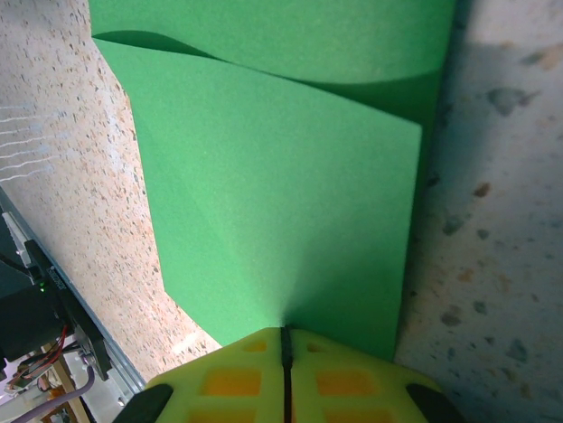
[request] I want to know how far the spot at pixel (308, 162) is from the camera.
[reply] Its depth is about 6.4 cm.
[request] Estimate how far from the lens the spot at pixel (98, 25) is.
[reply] It's roughly 10.3 cm from the lens.
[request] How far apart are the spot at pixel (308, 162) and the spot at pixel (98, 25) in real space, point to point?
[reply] I get 8.4 cm.
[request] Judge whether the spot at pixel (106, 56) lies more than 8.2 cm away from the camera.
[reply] Yes
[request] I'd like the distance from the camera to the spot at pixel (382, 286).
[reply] It's 6.3 cm away.
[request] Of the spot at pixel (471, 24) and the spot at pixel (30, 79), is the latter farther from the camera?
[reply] Yes
